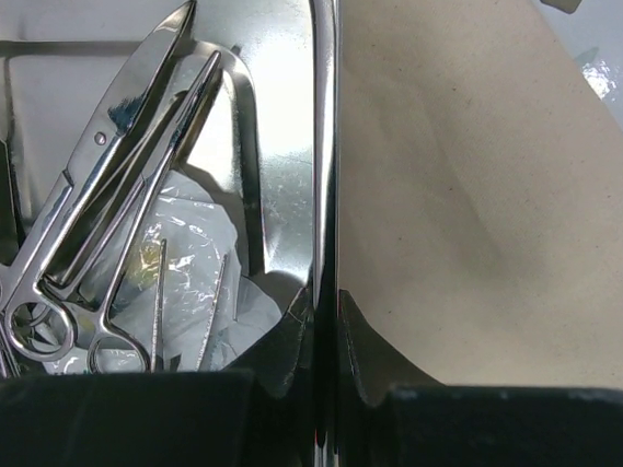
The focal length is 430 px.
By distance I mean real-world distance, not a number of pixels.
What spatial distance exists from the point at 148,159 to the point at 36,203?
53 millimetres

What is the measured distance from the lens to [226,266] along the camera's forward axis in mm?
156

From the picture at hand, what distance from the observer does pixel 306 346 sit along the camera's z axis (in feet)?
0.311

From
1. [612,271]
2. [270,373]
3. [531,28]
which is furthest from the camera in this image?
[612,271]

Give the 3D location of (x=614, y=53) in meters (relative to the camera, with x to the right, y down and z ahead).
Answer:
(0.087, -0.052, 0.120)

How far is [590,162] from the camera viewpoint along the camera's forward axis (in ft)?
0.427

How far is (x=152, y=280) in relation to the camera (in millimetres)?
162

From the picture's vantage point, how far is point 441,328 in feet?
0.519

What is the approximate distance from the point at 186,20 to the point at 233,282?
8.6 cm

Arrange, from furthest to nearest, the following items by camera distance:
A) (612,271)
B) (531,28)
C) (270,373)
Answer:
(612,271), (531,28), (270,373)

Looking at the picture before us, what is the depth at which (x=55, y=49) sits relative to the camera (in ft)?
0.469

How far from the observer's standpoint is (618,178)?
0.429ft

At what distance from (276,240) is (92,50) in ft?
0.276

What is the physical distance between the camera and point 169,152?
145 millimetres

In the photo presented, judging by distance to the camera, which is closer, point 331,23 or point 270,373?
point 270,373

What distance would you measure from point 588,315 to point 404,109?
99 mm

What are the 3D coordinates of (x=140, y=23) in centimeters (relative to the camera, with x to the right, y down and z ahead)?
(-5.2, -6.4, 13.5)

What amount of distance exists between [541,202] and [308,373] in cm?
9.8

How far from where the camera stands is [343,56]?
0.131 m

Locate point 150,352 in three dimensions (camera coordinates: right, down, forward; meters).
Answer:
(-0.063, 0.047, 0.170)

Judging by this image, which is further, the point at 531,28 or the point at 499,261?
the point at 499,261

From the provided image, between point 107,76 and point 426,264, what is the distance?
123mm

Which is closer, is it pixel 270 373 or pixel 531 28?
pixel 270 373
